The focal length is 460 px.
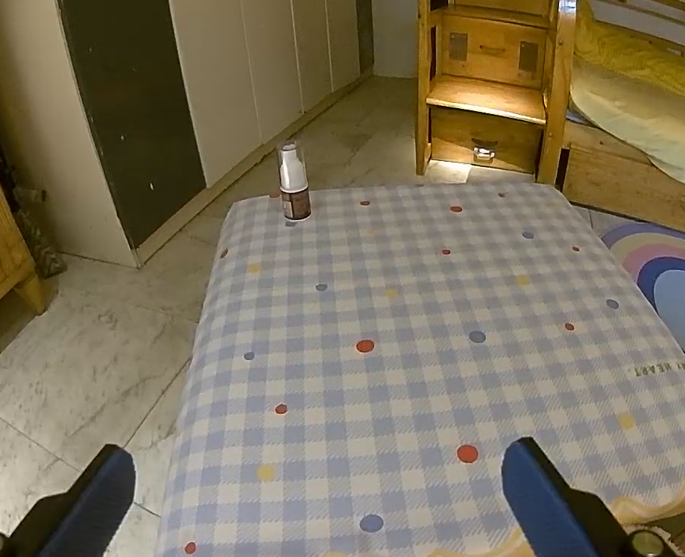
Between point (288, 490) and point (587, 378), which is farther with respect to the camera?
point (587, 378)

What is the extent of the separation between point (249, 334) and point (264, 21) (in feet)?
5.090

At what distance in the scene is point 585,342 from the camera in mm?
372

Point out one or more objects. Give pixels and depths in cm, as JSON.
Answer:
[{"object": "checked tablecloth", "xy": [417, 358], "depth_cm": 37.0}, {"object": "small brown bottle", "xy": [295, 188], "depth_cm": 53.0}]

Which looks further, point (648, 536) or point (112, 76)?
point (112, 76)

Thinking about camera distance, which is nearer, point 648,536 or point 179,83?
point 648,536

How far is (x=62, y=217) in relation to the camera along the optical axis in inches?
47.17

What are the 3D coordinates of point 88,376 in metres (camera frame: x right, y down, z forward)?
(-0.586, 0.217, 0.925)

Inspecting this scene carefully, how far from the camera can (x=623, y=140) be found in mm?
1216

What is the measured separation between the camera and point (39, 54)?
85.3 cm

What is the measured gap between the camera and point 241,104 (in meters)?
1.538

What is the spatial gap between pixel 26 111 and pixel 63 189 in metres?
0.261

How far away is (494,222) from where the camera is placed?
0.536 metres

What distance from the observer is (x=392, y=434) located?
313 mm

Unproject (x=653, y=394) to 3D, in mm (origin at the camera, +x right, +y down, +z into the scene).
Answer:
(268, 91, 318)

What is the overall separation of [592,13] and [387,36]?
1272 millimetres

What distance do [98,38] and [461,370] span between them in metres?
1.091

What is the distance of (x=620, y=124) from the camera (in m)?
1.176
